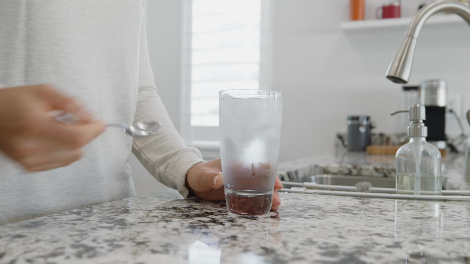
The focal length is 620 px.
The physical width of the soap pump comes out to 0.08 m.
Looking at the grey canister and the metal spoon at (127, 128), what sits nearer the lens is the metal spoon.
Width-wise, the tall drinking glass comes in at 0.08 m.
Comparing the tall drinking glass with the soap pump, the nearer to the camera is the tall drinking glass.
A ruler laid along the grey canister would read about 0.13 m.
The estimated length of the tall drinking glass is 0.17 m.
A ruler laid along the soap pump would read about 0.15 m.
